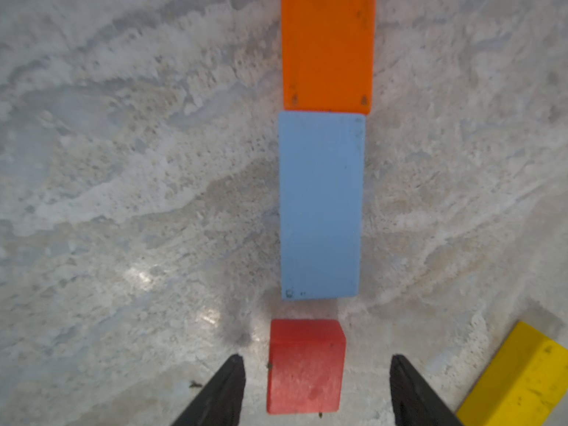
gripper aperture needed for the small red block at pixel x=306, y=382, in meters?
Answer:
0.029m
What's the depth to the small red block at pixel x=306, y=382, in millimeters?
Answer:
97mm
